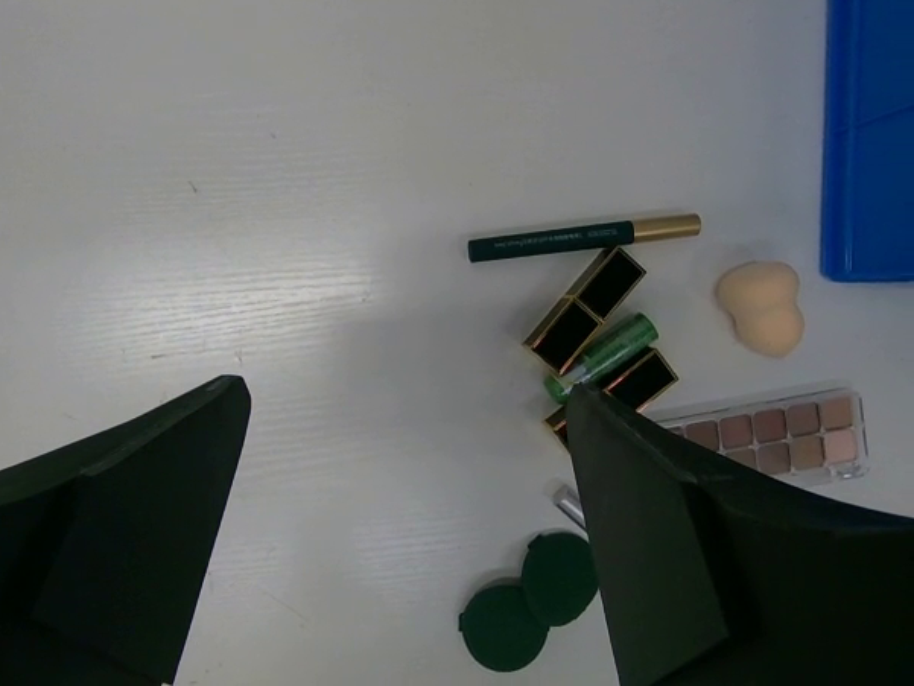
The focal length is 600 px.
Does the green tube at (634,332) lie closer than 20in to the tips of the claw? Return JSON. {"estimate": true}
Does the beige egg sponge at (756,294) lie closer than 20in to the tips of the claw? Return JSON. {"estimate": true}
